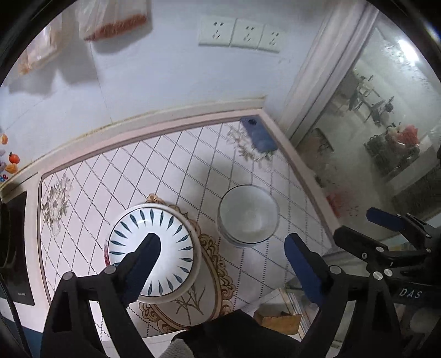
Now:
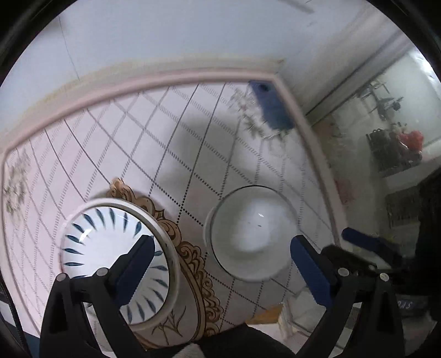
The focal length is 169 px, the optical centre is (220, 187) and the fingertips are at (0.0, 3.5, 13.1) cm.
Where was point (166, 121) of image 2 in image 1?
[183, 154]
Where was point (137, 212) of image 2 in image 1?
[170, 211]
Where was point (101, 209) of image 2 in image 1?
[144, 210]
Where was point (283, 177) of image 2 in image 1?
[272, 186]
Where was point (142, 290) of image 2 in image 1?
[171, 268]
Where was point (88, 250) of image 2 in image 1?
[129, 242]
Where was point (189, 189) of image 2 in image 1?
[204, 199]
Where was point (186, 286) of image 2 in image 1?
[205, 267]
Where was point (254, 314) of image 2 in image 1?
[261, 292]
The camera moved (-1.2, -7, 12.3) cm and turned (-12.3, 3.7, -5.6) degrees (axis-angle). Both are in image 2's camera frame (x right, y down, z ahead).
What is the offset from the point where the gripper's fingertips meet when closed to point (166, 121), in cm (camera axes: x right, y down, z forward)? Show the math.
In image 1: (183, 154)
Lens distortion: too large to triangulate
Depth by eye ≈ 30.6 cm
Right of the camera ≈ -10.8 cm
Down from the camera ≈ -13.3 cm
From the fingertips = (right, down, depth) − fingertips = (-10.8, -13.3, 30.6) − (0.0, 3.5, 13.1) = (-10.8, -16.8, 17.5) cm
If I closed now, would that point be between the fingertips? no
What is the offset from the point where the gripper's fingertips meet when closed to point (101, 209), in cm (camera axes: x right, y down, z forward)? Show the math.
In image 1: (144, 210)
Lens distortion: too large to triangulate
Depth by eye ≈ 18.7 cm
Right of the camera ≈ -16.3 cm
Down from the camera ≈ 3.0 cm
From the fingertips = (right, down, depth) − fingertips = (-16.3, 3.0, 18.7) − (0.0, 3.5, 13.1) = (-16.3, -0.5, 5.6) cm
If I closed now, would that point be between the fingertips? no
